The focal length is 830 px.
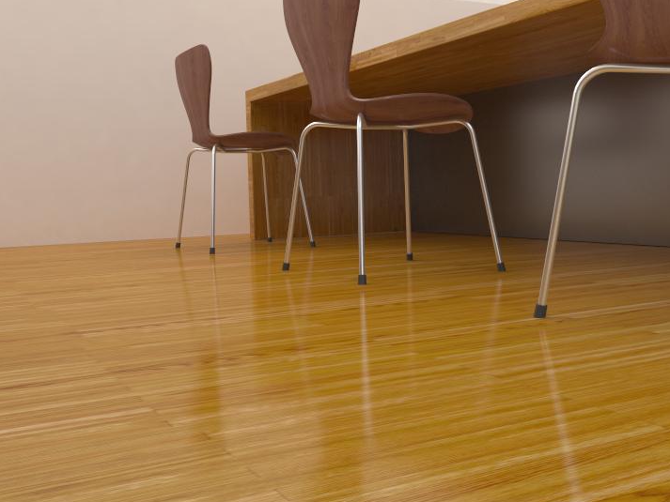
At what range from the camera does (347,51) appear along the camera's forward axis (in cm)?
177

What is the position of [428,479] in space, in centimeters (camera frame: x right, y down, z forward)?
(6, 15, 57)

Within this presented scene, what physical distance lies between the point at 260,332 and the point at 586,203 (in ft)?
5.80

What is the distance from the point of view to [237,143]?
2.83 m

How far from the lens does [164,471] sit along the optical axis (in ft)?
2.01

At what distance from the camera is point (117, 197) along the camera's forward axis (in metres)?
3.71

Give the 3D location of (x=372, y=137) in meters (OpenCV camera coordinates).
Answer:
(0.16, -0.49, 3.59)

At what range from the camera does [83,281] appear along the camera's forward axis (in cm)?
201

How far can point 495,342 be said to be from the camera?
1.04 meters

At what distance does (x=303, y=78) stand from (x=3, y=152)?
142 centimetres

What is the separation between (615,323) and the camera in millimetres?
1142

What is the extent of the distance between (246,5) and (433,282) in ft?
8.56

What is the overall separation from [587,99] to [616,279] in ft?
3.77

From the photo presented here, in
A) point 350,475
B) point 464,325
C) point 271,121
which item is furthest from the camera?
point 271,121

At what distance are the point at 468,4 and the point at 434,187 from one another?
1.49 m

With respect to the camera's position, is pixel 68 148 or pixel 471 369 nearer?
pixel 471 369

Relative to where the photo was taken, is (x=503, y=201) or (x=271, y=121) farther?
(x=271, y=121)

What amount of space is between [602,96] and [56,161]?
2269 mm

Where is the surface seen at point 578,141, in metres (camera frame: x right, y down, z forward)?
(0.80, -0.36, 2.68)

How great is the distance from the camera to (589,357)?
926 millimetres

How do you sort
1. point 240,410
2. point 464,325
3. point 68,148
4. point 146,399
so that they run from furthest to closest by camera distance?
point 68,148, point 464,325, point 146,399, point 240,410

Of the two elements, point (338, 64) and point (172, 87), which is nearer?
point (338, 64)

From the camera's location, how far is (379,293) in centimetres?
157
